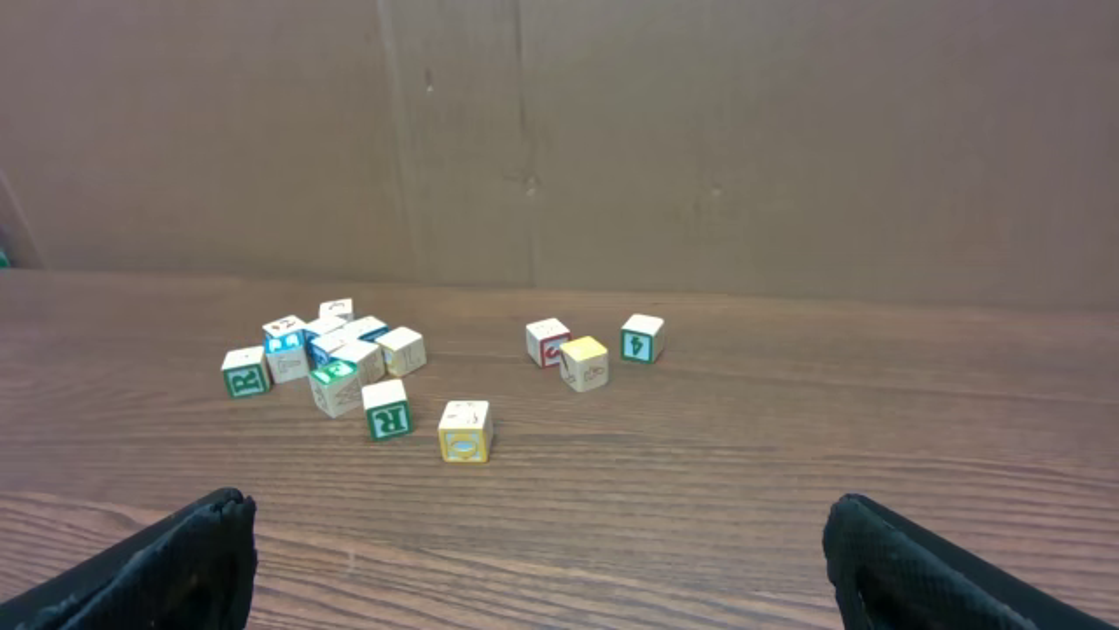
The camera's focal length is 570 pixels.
In a mirrored, selfie-style preview of this shot, which way from the white cube located at 403,342 is the yellow cube located at 584,357: left or right? Answer: left
If the picture were rotated 90 degrees clockwise, would the white cube located at 403,342 appear above or below the yellow cube located at 584,357? Answer: above
